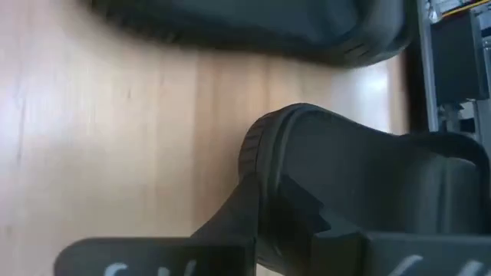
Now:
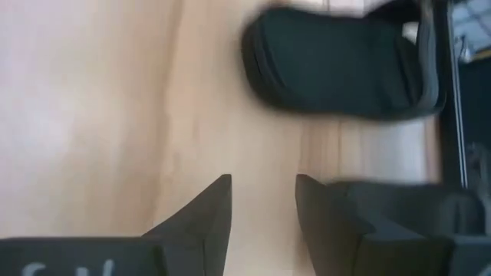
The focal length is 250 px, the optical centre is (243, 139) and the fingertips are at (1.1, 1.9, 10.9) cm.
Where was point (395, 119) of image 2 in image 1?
[349, 65]
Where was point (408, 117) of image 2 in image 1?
[363, 58]
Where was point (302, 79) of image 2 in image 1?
out of view
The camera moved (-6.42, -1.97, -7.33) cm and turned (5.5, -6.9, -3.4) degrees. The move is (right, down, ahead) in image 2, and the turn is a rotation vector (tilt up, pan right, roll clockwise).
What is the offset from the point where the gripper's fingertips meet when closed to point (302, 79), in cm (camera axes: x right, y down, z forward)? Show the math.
In image 1: out of view, so can't triangulate
Depth ≈ 18.5 cm
Right of the camera = (x - centre x) × depth / focal length = (302 - 243) × 18.5 / 250 = 4.4 cm
Down from the camera = (y - centre y) × depth / focal length = (79 - 139) × 18.5 / 250 = -4.4 cm
Offset = (right, down, depth) - fingertips = (4.4, -4.4, 18.5) - (1.1, 1.9, 10.9) = (3.3, -6.3, 7.6) cm
Between the fingers? no
